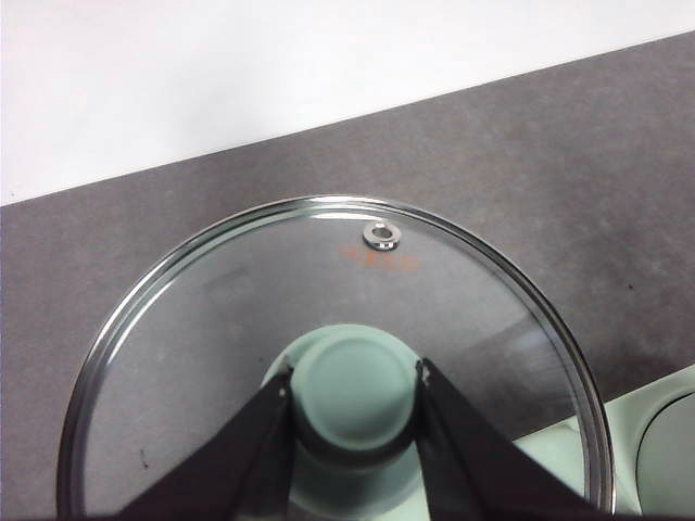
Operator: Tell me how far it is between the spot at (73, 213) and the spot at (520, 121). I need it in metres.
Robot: 0.487 m
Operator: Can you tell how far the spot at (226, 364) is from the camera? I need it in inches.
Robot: 7.1 in
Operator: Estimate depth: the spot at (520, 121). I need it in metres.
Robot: 0.572 m
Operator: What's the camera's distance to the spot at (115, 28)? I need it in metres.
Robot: 0.376 m
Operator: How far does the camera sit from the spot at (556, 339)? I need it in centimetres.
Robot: 16.5 cm
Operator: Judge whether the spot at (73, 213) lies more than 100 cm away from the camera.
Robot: No
